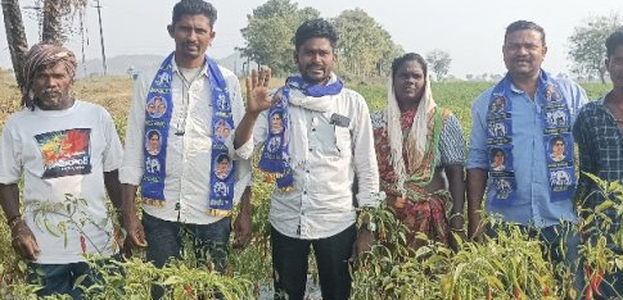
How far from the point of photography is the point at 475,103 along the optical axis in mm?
3004

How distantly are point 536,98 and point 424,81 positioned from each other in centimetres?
45

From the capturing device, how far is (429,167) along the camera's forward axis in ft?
9.78

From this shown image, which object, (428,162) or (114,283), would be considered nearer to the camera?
(114,283)

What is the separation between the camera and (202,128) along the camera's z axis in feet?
9.31

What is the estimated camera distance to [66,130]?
271 centimetres

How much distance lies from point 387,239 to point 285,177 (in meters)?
0.48

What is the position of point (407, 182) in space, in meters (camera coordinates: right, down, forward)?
(0.39, 0.13, 2.99)

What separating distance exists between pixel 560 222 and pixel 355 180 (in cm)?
79

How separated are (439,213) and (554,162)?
1.63ft

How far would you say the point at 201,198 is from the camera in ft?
9.24

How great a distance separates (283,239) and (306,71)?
65 cm

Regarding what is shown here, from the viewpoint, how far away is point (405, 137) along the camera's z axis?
299 centimetres

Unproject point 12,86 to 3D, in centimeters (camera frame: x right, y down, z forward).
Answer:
(-772, -164, 1941)

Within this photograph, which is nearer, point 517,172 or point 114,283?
point 114,283

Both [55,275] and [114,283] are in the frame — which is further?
[55,275]

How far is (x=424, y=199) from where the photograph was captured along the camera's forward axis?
2977 millimetres

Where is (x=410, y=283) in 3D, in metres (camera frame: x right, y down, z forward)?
(0.32, 0.43, 2.34)

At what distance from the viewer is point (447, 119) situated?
3.04 m

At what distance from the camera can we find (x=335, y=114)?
9.16 ft

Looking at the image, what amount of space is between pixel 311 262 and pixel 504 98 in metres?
1.94
